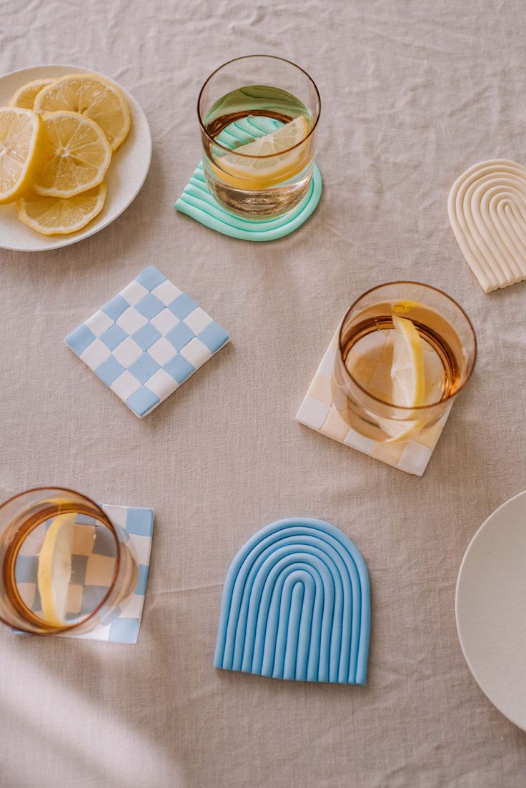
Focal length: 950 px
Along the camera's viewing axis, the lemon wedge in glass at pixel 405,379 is 56.6cm out.
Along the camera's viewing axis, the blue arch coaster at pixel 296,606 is 58.0cm out.
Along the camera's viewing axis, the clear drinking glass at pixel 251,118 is 64.8cm out.
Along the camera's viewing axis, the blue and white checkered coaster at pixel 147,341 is 62.6cm out.
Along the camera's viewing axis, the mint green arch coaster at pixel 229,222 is 64.6cm out.
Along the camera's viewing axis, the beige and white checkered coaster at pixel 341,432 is 60.4cm out.
